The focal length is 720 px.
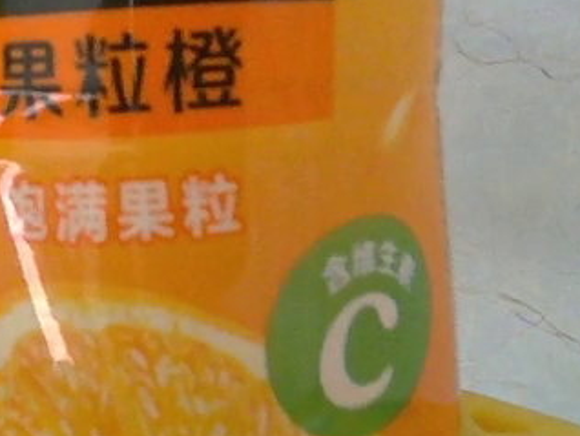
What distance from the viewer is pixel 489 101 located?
230 millimetres

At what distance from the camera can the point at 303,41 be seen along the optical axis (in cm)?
5.5

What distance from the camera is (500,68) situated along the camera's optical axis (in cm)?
22.9

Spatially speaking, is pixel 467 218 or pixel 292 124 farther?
pixel 467 218

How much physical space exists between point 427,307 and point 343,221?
0.01 metres

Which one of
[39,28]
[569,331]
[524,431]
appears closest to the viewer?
[39,28]

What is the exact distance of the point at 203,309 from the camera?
0.06 m

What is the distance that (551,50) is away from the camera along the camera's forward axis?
221 millimetres

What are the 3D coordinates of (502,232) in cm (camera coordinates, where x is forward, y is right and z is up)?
(22.6, 6.2, -0.4)

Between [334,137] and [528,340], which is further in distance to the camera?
[528,340]

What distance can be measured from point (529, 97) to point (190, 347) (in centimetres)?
19.2

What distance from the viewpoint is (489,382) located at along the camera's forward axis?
0.743 ft

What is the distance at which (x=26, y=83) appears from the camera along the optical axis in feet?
0.17

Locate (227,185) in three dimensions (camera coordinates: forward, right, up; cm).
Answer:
(5.4, -0.5, 0.3)

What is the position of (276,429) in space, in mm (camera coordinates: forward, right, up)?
(57, -1, -16)

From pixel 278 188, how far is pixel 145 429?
0.02m

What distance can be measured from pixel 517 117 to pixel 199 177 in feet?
0.62

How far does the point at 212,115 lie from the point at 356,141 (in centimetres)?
1.2

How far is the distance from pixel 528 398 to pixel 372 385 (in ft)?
0.57

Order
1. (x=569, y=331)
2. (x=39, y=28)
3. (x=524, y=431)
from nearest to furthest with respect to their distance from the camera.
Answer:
1. (x=39, y=28)
2. (x=524, y=431)
3. (x=569, y=331)

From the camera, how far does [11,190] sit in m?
0.05

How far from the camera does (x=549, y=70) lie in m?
0.22
